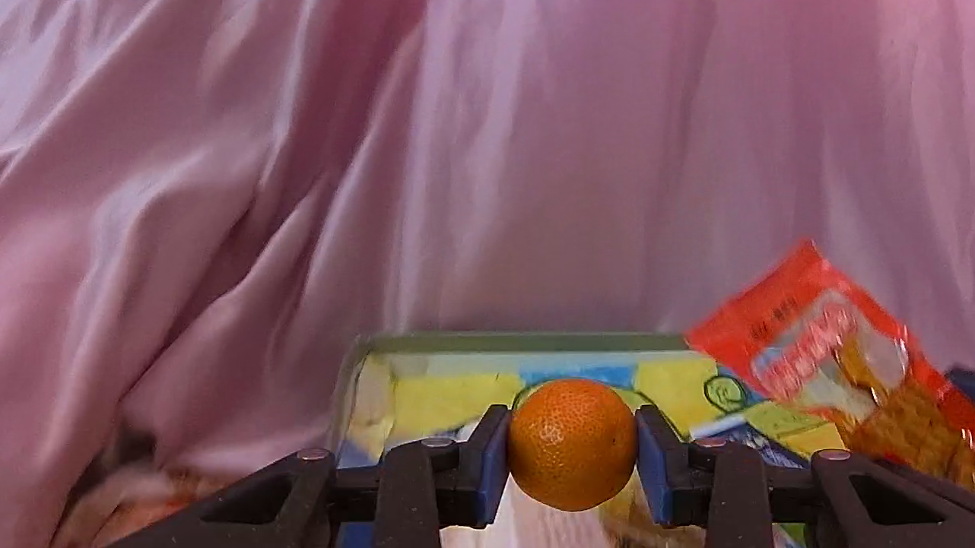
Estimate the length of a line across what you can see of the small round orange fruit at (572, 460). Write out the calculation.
Real size ≈ 3.2 cm
Endpoints: (572, 378), (572, 511)
Size in the image = 511 - 378 = 133 px
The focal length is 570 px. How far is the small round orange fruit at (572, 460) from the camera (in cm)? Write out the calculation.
Depth = focal length * real size / size in the image = 570 * 3.2 / 133 = 13.7 cm
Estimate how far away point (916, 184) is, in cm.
48.3
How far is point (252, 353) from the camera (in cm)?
30.0
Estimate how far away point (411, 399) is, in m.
0.35
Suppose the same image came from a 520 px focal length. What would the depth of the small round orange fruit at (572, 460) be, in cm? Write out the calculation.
Depth = focal length * real size / size in the image = 520 * 3.2 / 133 = 12.5 cm
